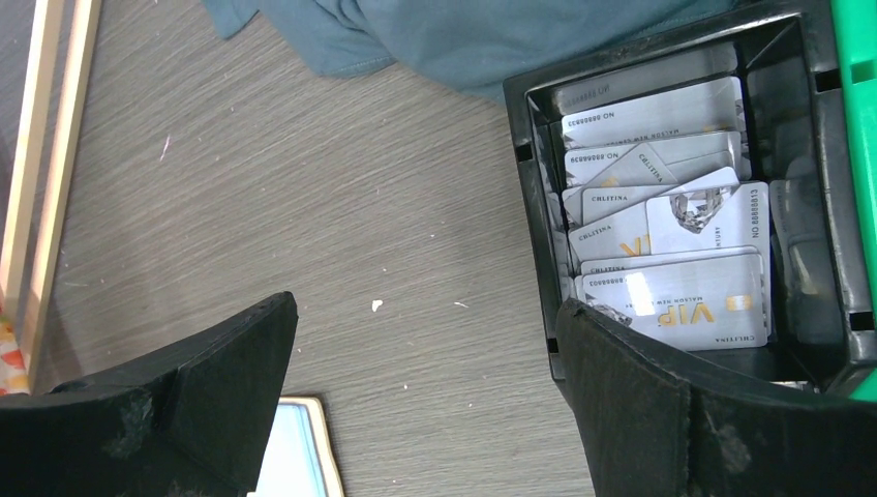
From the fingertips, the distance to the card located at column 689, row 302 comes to 166 mm.
